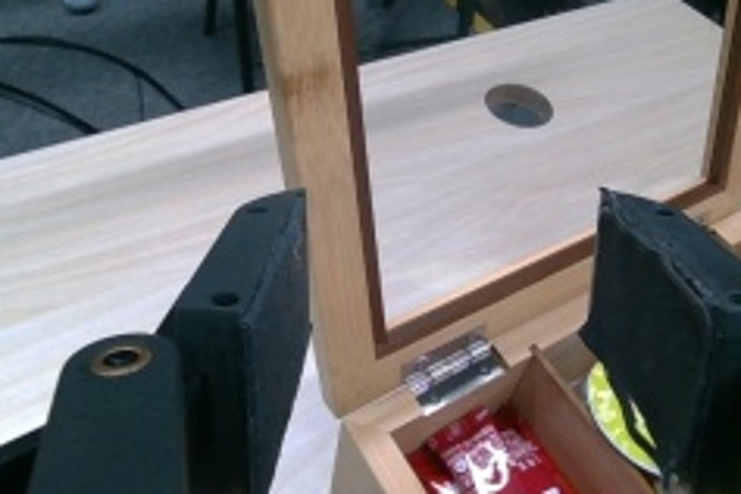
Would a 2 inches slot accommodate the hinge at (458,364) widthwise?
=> yes
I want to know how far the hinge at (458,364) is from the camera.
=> Estimated at 10.0 inches.
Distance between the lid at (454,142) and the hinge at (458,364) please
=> I get 3.3 inches.
